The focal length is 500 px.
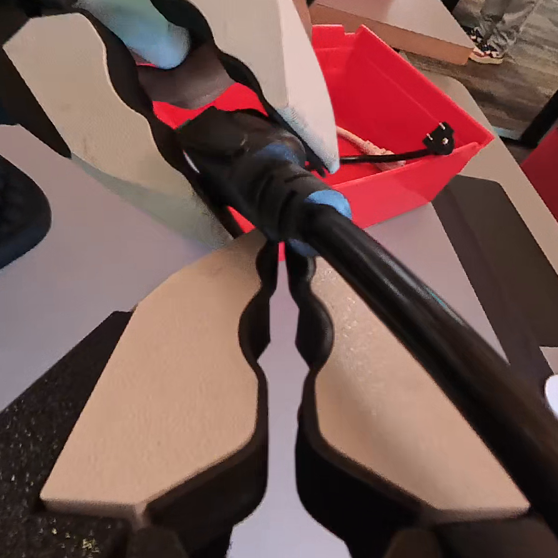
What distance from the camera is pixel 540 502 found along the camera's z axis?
0.192 feet

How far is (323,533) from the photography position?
0.316 meters

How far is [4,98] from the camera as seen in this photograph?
0.148 meters

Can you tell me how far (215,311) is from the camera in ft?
0.319

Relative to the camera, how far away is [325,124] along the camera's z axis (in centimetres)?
13.2
